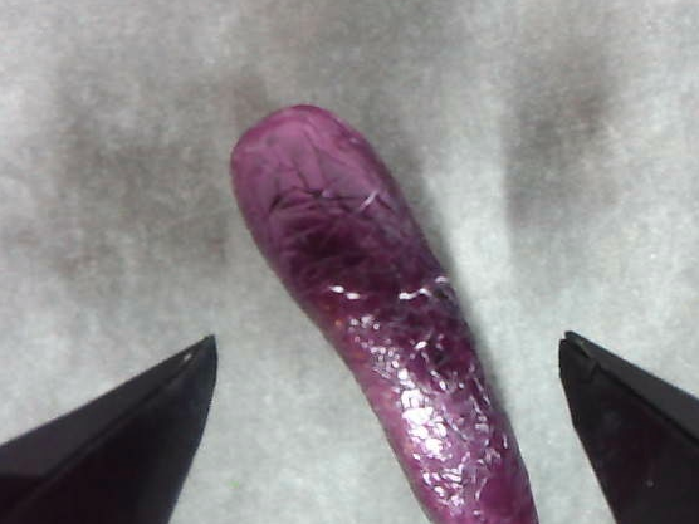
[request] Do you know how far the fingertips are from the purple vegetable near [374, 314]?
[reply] Around 12 mm, I'd say.
